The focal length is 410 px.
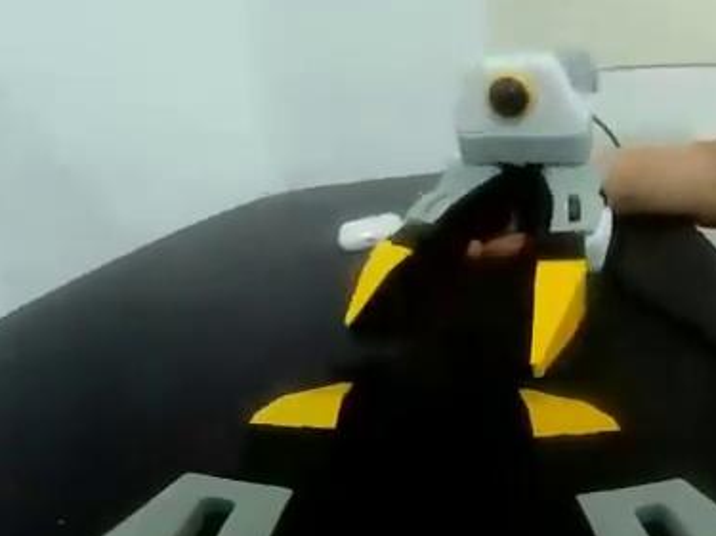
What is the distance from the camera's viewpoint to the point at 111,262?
1.723 feet

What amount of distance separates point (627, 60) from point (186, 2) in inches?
30.99

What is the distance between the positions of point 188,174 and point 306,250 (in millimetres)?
414

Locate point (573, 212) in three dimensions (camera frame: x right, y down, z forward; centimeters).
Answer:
(10.4, -2.5, 17.5)

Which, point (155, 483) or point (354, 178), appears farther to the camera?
point (354, 178)

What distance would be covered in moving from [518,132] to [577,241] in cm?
7.7

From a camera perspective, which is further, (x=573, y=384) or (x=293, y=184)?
(x=293, y=184)

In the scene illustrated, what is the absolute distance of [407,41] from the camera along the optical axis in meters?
0.617

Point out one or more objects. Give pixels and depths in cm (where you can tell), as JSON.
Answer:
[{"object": "dark tabletop", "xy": [96, 348]}, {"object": "small white earphone case", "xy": [369, 231], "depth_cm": 34.1}]

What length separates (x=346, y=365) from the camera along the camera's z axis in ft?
0.595

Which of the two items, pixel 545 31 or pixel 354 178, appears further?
pixel 354 178

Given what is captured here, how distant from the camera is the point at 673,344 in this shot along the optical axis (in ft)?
0.430

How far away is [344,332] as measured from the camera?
0.213 metres

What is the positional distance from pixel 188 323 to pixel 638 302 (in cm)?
27.7

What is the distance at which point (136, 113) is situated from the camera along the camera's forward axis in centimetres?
55.7

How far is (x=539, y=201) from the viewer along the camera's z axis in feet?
0.646

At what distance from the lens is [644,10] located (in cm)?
42.1

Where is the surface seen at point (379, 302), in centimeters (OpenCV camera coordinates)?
(1.0, 1.6, 19.0)
